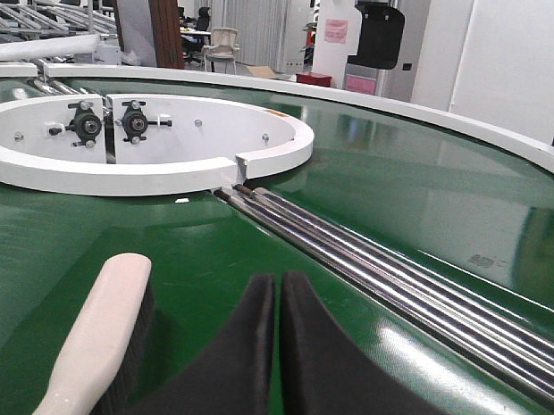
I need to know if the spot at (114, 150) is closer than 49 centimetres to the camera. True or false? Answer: false
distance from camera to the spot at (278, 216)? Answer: roughly 61 centimetres
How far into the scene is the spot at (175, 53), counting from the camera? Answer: roughly 206 centimetres
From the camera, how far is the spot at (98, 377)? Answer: roughly 24 centimetres
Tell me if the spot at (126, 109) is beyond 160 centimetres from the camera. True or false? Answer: false
